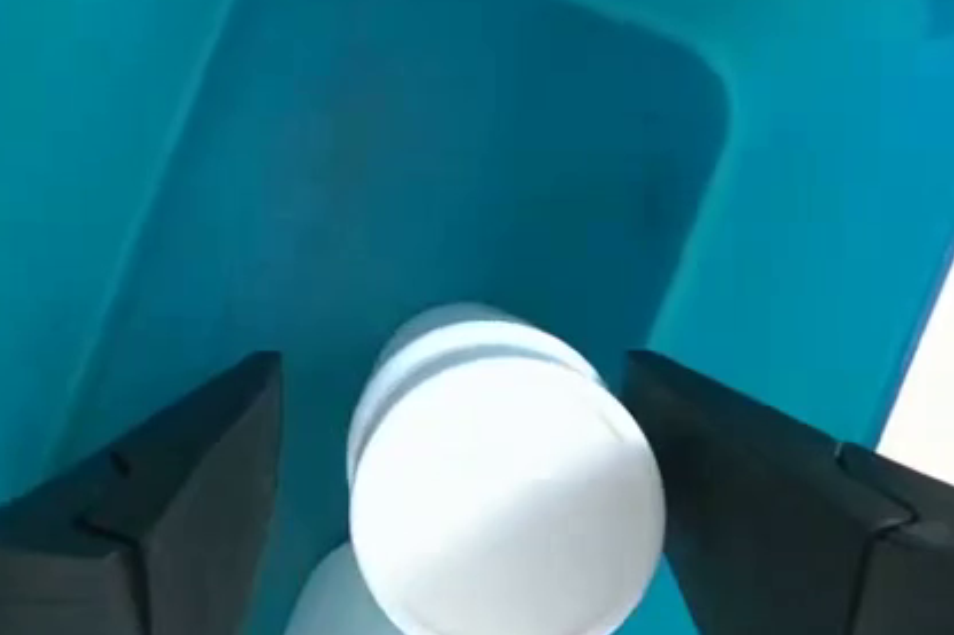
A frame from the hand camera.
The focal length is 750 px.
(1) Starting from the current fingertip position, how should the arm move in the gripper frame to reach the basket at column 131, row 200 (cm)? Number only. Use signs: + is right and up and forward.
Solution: (-6.7, 1.3, 5.6)
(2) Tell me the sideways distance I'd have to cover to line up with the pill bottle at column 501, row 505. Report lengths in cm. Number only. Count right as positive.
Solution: 0.1
